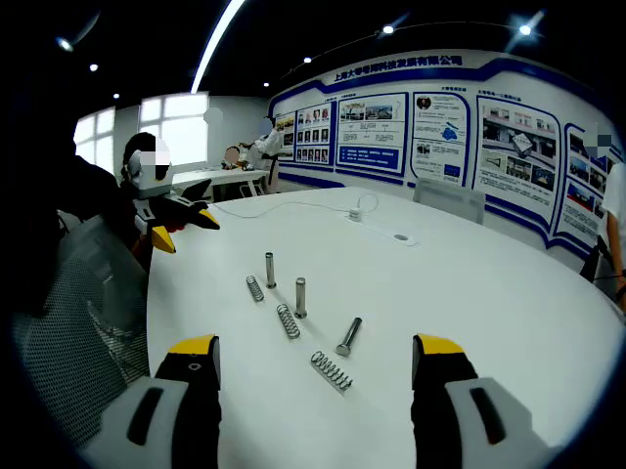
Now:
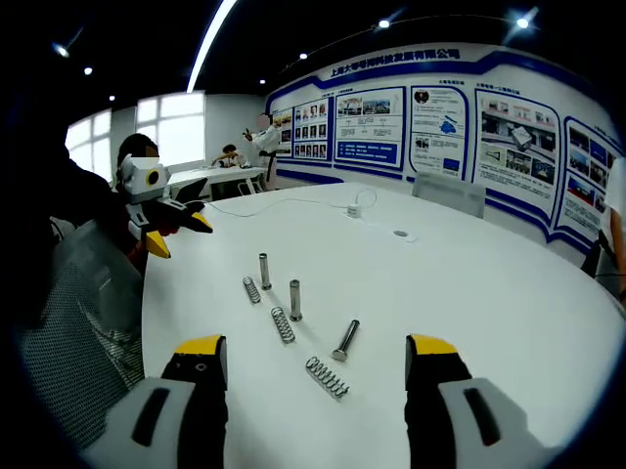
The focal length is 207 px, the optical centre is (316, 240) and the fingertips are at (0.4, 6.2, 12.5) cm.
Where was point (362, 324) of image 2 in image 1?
[364, 322]
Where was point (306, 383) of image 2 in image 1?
[311, 377]
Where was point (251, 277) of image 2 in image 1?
[255, 276]
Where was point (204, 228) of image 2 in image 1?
[212, 224]
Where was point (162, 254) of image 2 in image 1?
[168, 249]
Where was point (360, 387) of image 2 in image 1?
[363, 381]
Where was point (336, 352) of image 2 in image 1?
[340, 347]
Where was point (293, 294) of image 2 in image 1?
[299, 292]
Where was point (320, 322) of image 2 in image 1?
[324, 320]
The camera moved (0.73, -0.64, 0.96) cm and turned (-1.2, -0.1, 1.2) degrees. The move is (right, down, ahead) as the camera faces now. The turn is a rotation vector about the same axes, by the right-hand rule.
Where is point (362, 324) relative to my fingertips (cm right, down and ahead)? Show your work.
Same point in image 1: (364, 322)
Lens distortion: small
Without the rotation = (364, 322) rotated by (1.2, 0.1, -1.2) degrees = (366, 316)
Parallax in y = 316 − 324 = -8 px, too small to triangulate
Depth by eye ≈ 24.9 cm
Right of the camera ≈ 6.0 cm
Down from the camera ≈ 10.9 cm
Offset = (right, down, depth) − fingertips = (6.0, 10.9, 24.9) − (0.4, 6.2, 12.5) = (5.6, 4.7, 12.4) cm
Is that point where the fingertips would close? no
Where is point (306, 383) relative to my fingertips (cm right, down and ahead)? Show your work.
Same point in image 1: (311, 377)
Lens distortion: too large to triangulate
Depth by eye ≈ 17.1 cm
Right of the camera ≈ -1.0 cm
Down from the camera ≈ 14.3 cm
Offset = (right, down, depth) − fingertips = (-1.0, 14.3, 17.1) − (0.4, 6.2, 12.5) = (-1.4, 8.1, 4.6) cm
Is that point where the fingertips would close? no
